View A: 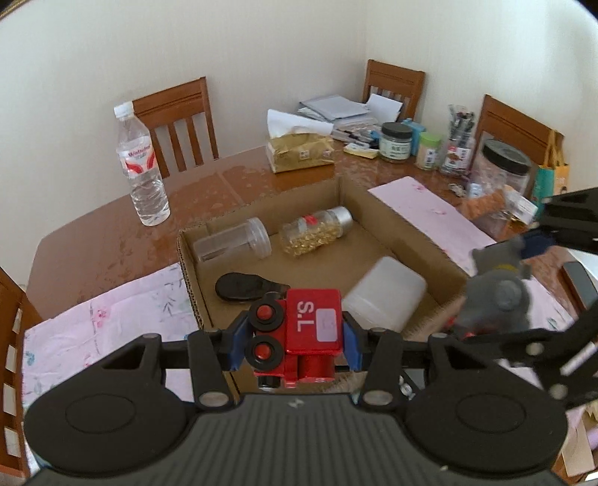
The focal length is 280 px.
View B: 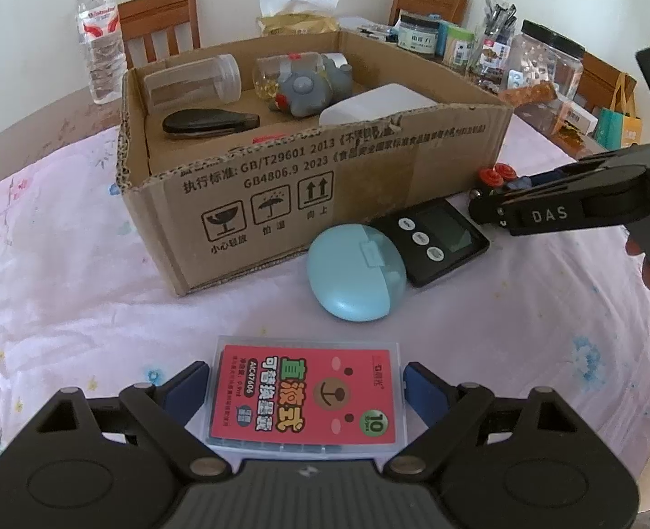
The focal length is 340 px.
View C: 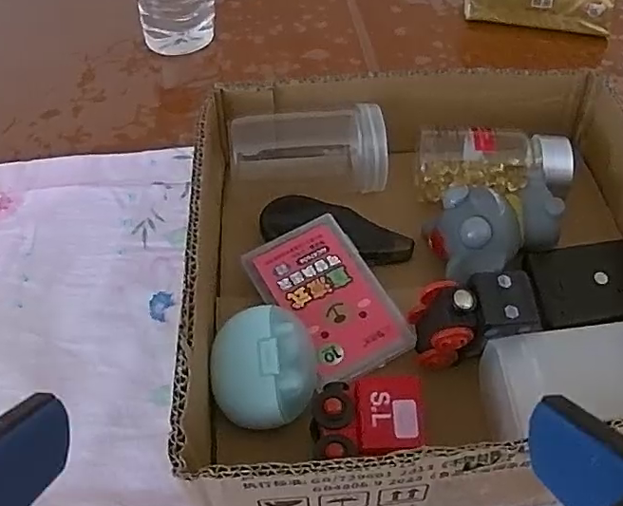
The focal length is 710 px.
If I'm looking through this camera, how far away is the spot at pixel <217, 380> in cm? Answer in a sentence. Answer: From the lens, the spot at pixel <217, 380> is about 32.0 centimeters away.
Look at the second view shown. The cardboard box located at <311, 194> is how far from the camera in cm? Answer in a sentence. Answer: Relative to the camera, the cardboard box located at <311, 194> sits at a depth of 16.7 centimeters.
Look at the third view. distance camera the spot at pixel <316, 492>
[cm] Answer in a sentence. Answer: The spot at pixel <316, 492> lies at roughly 26.0 centimeters from the camera.
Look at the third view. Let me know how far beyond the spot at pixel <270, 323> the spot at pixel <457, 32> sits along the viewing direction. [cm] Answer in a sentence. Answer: How much farther the spot at pixel <457, 32> is than the spot at pixel <270, 323> from the camera: 24.8 centimeters.
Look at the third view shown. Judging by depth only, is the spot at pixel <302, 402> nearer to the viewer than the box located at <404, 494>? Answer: no
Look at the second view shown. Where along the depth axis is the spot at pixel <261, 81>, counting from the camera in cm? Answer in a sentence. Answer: Along the camera's viewing axis, the spot at pixel <261, 81> is 29.3 centimeters out.
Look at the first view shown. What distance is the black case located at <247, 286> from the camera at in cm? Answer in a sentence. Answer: In camera coordinates, the black case located at <247, 286> has a depth of 31.1 centimeters.
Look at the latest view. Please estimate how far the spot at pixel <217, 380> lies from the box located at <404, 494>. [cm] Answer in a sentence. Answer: Taking depth into account, the spot at pixel <217, 380> and the box located at <404, 494> are 10.1 centimeters apart.
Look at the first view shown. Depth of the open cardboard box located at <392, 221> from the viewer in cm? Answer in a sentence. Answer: The scene depth at the open cardboard box located at <392, 221> is 32.9 centimeters.
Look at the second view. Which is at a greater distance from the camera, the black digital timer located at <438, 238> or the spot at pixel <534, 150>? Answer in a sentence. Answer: Out of the black digital timer located at <438, 238> and the spot at pixel <534, 150>, the one further from the camera is the spot at pixel <534, 150>.
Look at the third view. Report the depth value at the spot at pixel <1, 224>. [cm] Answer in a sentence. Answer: Relative to the camera, the spot at pixel <1, 224> sits at a depth of 42.8 centimeters.
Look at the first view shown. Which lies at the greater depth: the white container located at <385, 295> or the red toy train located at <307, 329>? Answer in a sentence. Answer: Of the white container located at <385, 295> and the red toy train located at <307, 329>, the camera is farther from the white container.
